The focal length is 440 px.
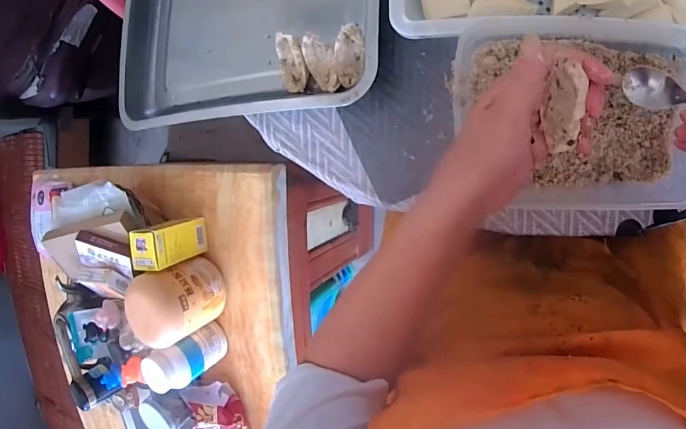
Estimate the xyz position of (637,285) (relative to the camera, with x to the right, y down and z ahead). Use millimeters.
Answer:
(283, 70, 350)

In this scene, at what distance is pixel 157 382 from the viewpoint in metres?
0.571

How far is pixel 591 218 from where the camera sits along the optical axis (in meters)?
0.360

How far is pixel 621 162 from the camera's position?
1.057ft

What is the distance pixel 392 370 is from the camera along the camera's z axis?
1.065 ft

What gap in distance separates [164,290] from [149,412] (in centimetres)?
29.5

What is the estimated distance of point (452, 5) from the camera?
34.5 cm

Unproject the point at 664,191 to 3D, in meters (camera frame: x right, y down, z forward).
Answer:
(0.276, -0.023, 0.302)

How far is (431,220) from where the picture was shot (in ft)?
0.880

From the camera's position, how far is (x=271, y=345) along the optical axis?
2.208 ft

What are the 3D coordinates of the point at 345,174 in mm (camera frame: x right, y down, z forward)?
(2, -40, 438)

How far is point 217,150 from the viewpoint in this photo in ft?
4.202

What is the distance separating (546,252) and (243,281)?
17.82 inches

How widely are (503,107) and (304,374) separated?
0.786ft

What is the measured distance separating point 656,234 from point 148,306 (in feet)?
2.078

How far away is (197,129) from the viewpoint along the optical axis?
135.9 cm
